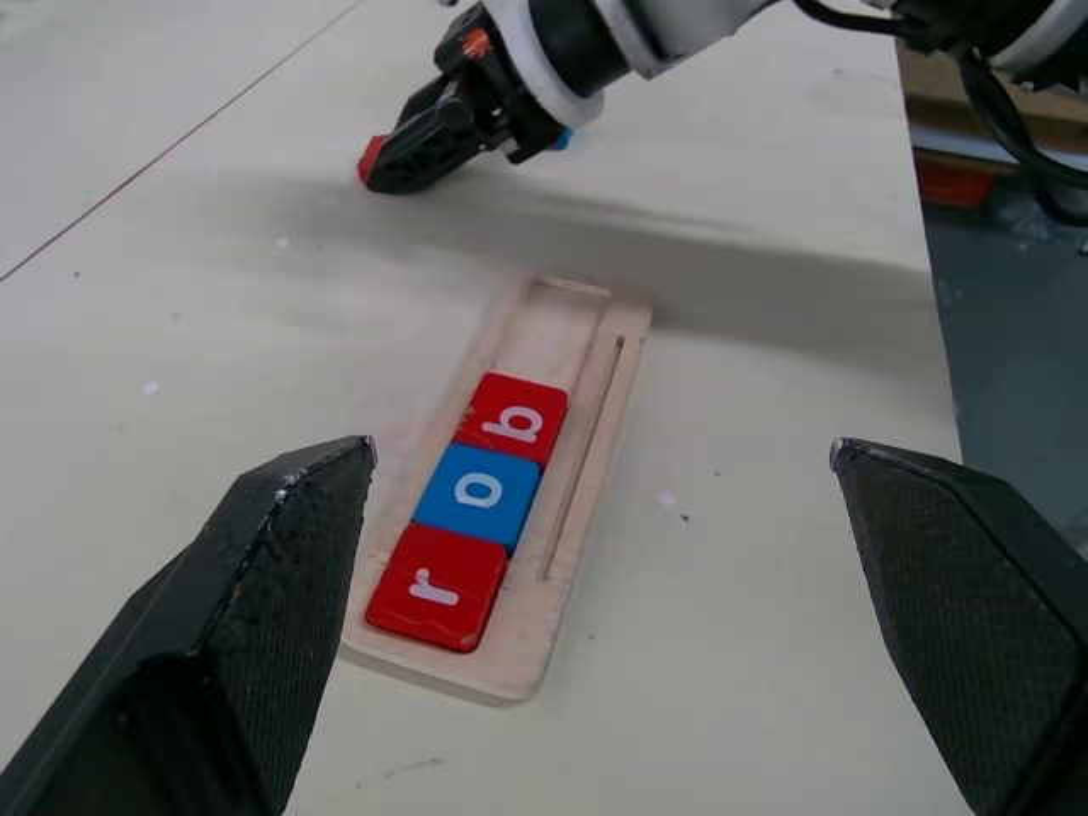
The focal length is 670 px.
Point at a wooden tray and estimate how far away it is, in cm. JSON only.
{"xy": [587, 366], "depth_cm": 24.2}
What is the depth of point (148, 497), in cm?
19.8
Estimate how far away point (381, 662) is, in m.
0.171
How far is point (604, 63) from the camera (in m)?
0.256
